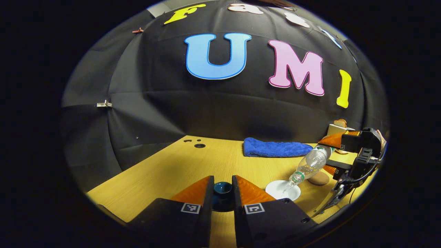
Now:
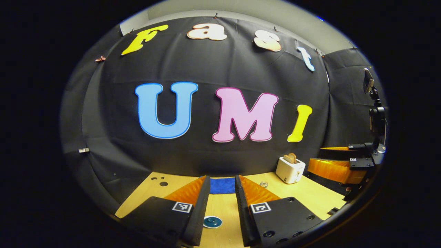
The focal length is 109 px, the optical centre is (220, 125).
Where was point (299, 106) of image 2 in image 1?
[340, 70]
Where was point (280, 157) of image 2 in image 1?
[330, 124]
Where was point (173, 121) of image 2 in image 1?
[226, 61]
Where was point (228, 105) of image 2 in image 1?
[281, 53]
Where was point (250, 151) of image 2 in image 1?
[304, 107]
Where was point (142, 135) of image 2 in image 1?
[185, 81]
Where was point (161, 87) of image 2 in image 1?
[214, 36]
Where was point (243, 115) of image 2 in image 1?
[297, 65]
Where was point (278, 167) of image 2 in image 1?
[328, 135]
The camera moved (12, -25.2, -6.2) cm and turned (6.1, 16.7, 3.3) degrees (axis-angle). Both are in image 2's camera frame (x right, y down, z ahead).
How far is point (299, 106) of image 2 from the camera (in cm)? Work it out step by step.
In image 1: (340, 70)
Lens distortion: too large to triangulate
Depth ≈ 55.4 cm
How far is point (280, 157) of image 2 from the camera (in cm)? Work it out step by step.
In image 1: (330, 124)
Lens distortion: too large to triangulate
Depth ≈ 66.2 cm
